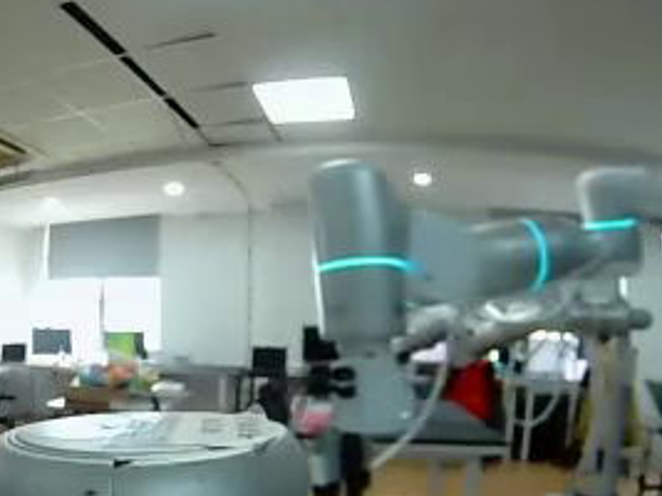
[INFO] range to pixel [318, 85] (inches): 129.3
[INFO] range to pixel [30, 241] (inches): 209.9
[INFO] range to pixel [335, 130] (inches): 160.3
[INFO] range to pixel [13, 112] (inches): 122.7
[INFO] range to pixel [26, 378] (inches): 185.4
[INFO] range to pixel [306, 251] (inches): 200.8
